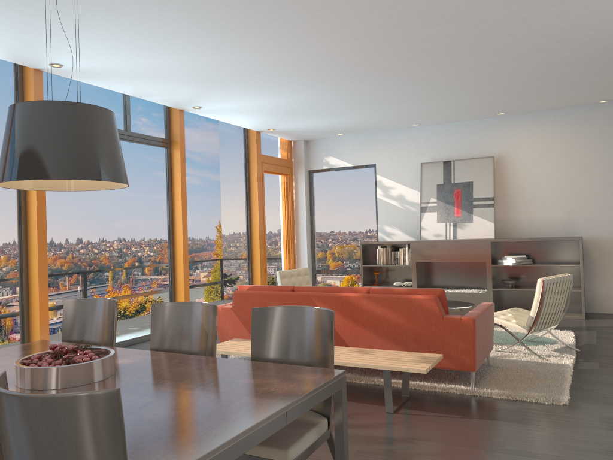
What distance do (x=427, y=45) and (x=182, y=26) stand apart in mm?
2338

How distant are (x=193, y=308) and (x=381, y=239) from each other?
6.85m

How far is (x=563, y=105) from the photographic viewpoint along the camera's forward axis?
26.3 ft

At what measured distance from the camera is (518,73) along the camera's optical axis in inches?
246

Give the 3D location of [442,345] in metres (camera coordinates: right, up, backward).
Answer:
(1.11, -0.98, -4.35)

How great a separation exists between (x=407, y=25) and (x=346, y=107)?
3017 mm

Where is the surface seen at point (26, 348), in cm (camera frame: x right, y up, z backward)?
(-168, -74, -318)

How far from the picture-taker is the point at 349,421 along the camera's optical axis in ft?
12.3

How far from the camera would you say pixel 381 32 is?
481 cm

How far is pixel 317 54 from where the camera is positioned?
17.6 feet

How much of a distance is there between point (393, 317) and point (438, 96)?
3850 millimetres

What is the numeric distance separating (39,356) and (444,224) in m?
7.21

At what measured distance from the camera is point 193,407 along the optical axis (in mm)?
1972

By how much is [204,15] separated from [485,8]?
7.56 feet

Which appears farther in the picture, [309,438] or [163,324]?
[163,324]

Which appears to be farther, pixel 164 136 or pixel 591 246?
pixel 591 246

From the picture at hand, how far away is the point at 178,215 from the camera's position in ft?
24.5

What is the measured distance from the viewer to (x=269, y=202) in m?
9.69

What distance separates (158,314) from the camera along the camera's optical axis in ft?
10.2

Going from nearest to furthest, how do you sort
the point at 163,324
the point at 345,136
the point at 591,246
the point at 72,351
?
1. the point at 72,351
2. the point at 163,324
3. the point at 591,246
4. the point at 345,136

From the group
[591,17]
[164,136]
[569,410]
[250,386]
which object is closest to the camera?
[250,386]

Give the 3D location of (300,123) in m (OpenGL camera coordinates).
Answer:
(-0.10, 1.67, -8.65)

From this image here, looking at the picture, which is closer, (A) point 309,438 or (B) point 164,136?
(A) point 309,438
